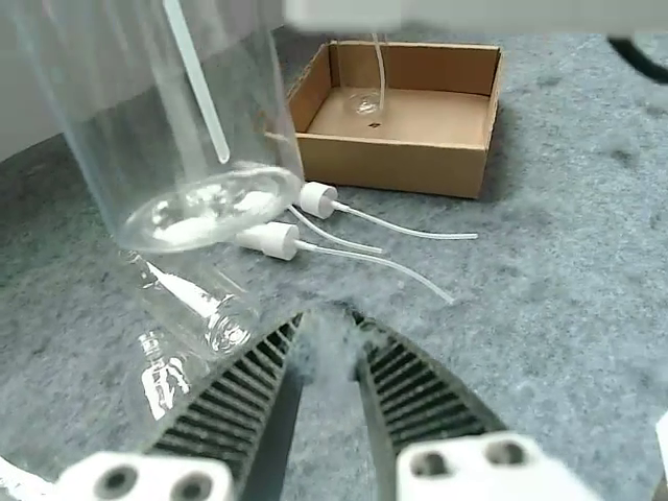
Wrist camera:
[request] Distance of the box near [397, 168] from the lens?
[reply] Roughly 12.8 in from the viewpoint.
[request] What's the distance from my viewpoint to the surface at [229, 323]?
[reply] Depth: 10.8 in.
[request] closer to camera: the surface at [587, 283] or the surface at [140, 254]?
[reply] It looks like the surface at [587, 283] is nearer.
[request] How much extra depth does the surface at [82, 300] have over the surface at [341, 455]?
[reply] It's 3.2 in deeper.
